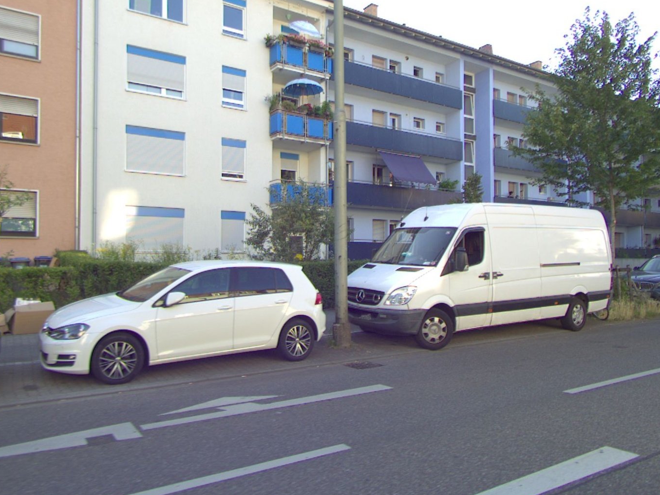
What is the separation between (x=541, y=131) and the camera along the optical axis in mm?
13422

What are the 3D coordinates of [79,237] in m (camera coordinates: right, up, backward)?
(-8.69, 0.32, -15.82)

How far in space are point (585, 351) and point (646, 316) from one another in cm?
592

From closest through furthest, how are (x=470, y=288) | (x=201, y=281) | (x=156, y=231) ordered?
(x=201, y=281) → (x=470, y=288) → (x=156, y=231)

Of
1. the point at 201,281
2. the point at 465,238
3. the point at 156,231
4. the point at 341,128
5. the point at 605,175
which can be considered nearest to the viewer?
the point at 201,281

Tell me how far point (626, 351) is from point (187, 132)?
1551cm

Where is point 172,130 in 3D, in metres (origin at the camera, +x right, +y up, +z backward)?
(-6.07, 4.31, -17.86)

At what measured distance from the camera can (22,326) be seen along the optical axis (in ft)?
27.2

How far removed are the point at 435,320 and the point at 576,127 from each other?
24.1 ft

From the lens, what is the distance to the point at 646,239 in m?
42.6

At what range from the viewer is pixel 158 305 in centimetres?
604

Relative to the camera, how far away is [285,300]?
7.16 meters

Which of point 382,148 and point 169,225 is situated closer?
point 169,225

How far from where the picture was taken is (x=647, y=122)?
13.7 m

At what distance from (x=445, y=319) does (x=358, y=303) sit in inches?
59.3

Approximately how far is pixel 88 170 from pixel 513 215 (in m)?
13.7

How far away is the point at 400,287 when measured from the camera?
8.18 m

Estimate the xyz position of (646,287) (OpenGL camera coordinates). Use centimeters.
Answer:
(910, -111, -1499)

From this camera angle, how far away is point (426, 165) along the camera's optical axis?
27558mm

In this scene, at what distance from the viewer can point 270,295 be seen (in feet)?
23.1

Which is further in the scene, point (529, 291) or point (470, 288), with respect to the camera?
point (529, 291)

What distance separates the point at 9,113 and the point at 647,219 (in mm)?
43541

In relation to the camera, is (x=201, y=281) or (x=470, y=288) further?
(x=470, y=288)
